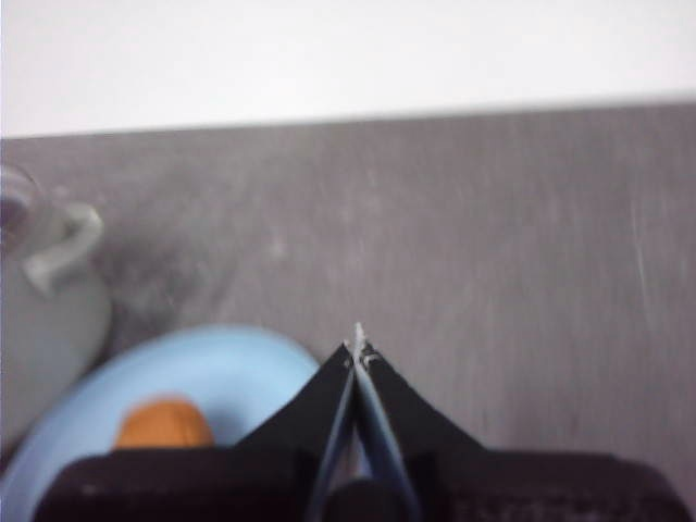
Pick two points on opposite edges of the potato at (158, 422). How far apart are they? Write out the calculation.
Physical size ≈ 4.6 cm
Opposite edges: (122, 423), (206, 421)
Size in pixels = √((206 − 122)² + (423 − 421)²) = 84 px
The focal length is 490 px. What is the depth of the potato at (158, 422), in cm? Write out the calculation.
Depth = focal length × physical size / size in pixels = 490 × 4.6 / 84 = 26.8 cm
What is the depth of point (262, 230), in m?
0.53
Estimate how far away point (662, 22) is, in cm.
60.4
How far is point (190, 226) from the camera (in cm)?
54.7
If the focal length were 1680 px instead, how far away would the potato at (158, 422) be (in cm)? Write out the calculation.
Depth = focal length × physical size / size in pixels = 1680 × 4.6 / 84 = 92.0 cm
